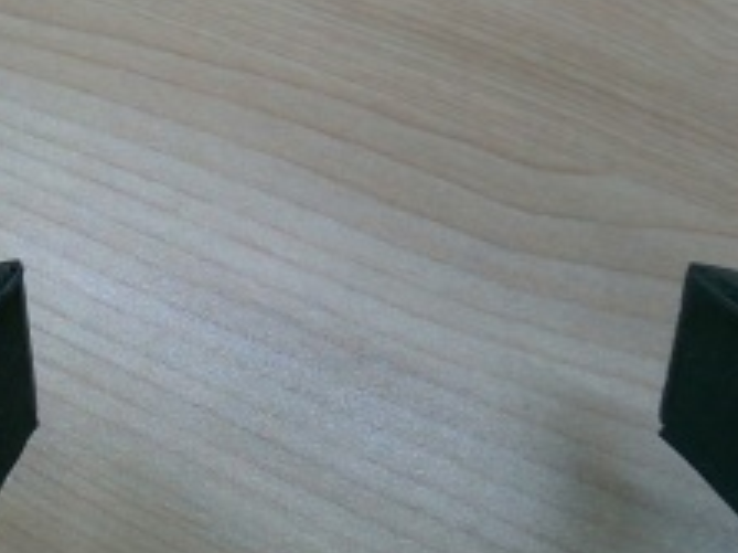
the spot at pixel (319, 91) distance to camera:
15.1 cm
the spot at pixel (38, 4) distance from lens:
16.1 cm
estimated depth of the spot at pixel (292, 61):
15.4 cm
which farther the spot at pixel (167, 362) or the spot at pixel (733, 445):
the spot at pixel (167, 362)
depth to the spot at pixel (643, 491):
12.0 cm
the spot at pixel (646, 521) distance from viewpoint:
11.8 cm
